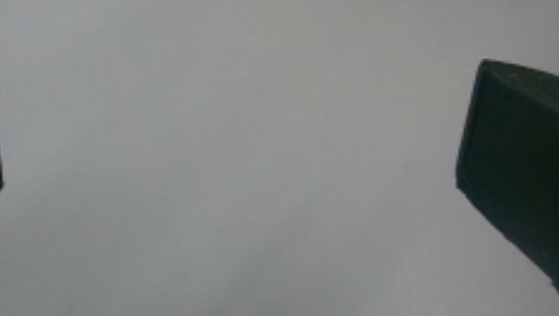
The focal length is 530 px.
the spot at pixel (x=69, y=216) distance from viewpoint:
18.9cm
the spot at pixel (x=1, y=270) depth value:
17.3cm
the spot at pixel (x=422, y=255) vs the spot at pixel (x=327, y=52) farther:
The spot at pixel (x=327, y=52)
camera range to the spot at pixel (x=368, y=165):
23.5cm
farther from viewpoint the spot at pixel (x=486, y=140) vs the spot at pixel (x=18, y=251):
The spot at pixel (x=18, y=251)
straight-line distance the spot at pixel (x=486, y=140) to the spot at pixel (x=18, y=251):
15.5cm
